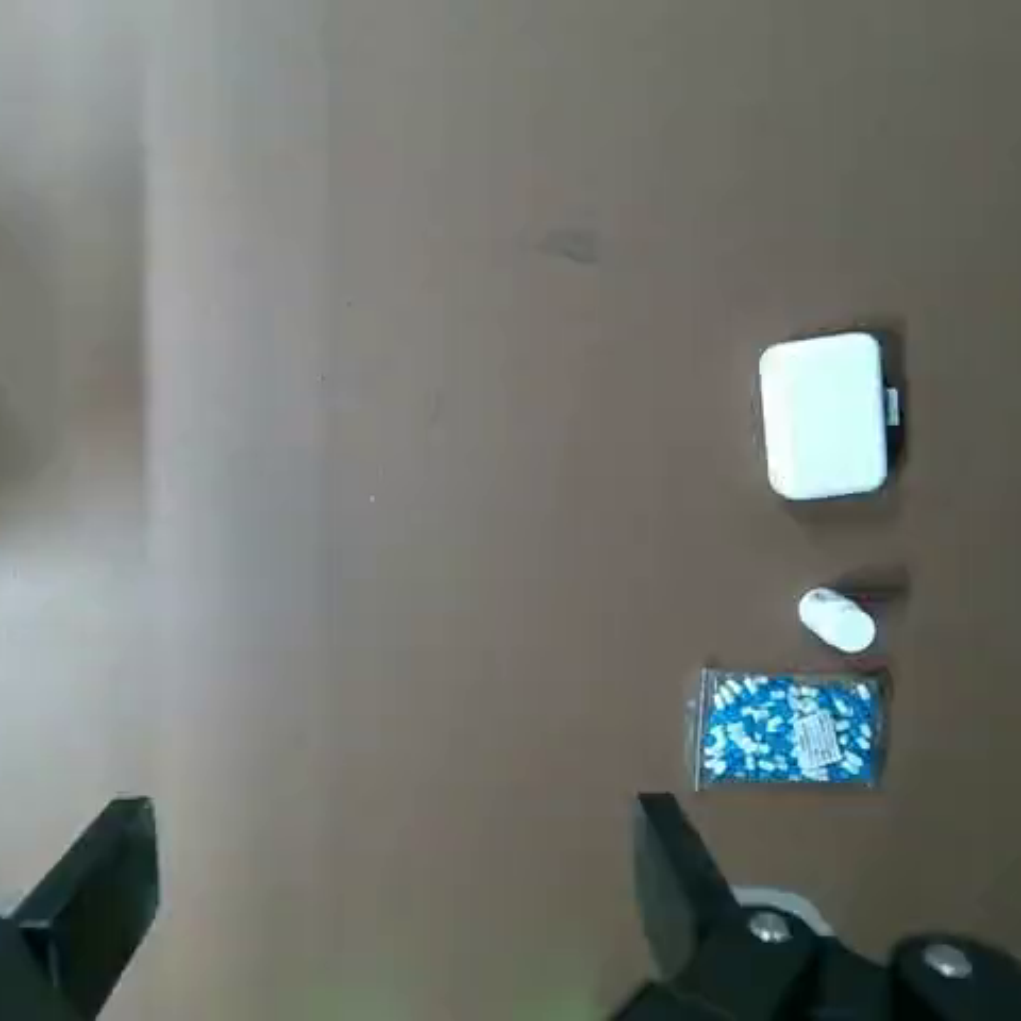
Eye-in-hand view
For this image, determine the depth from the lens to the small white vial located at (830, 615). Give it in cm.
57.7 centimeters.

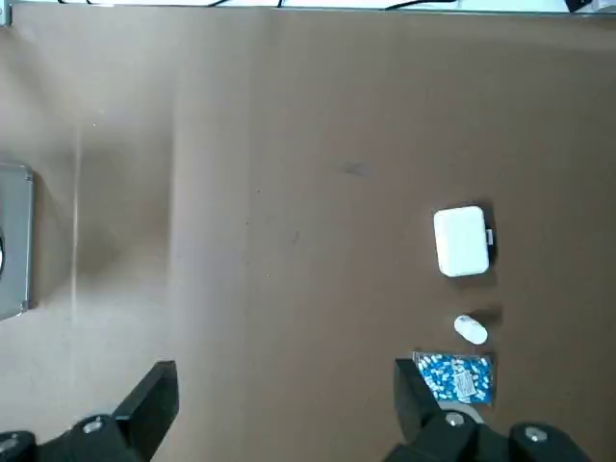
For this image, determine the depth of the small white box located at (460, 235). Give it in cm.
59.2 centimeters.

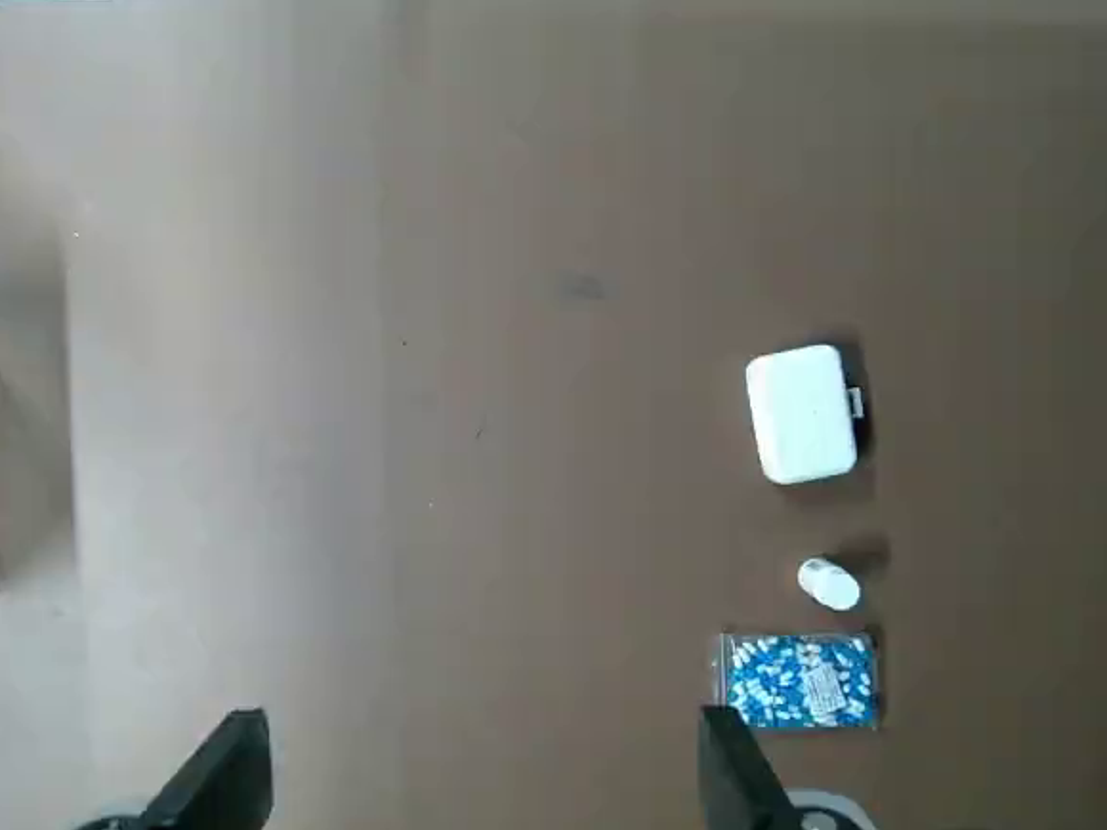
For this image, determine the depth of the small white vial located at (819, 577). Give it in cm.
61.5 centimeters.

